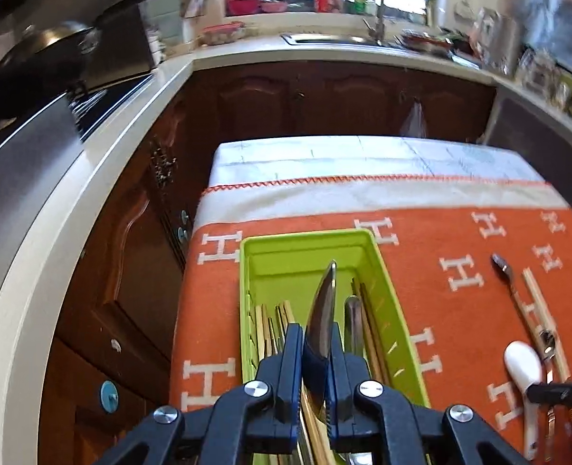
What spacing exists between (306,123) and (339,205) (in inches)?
26.14

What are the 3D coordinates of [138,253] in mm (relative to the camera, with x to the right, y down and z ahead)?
(-235, 29, 422)

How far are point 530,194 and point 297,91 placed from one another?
719 millimetres

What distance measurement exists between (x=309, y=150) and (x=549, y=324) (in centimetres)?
43.0

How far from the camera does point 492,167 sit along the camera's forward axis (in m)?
0.46

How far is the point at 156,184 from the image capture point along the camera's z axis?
1.691 ft

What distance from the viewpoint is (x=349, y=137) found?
0.51 m

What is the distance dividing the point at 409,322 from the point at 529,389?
0.14m

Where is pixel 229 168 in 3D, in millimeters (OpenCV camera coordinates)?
(-86, -99, 435)

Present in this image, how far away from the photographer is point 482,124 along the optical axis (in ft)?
3.12

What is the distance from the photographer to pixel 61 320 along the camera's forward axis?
206 mm

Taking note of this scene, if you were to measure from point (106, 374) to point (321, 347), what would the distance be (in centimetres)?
30.0

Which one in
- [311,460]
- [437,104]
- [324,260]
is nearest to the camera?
[311,460]

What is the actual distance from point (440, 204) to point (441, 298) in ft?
0.52

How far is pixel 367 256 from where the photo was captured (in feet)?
0.85

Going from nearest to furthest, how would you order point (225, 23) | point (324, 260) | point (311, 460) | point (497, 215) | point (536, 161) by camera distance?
point (311, 460) → point (324, 260) → point (497, 215) → point (536, 161) → point (225, 23)

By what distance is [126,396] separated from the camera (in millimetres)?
285

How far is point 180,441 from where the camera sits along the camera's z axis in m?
0.06

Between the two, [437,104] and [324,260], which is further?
[437,104]

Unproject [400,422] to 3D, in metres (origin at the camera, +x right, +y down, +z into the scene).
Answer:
(0.028, 0.047, 0.057)

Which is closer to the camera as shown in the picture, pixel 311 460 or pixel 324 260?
pixel 311 460

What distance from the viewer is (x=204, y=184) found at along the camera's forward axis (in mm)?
895
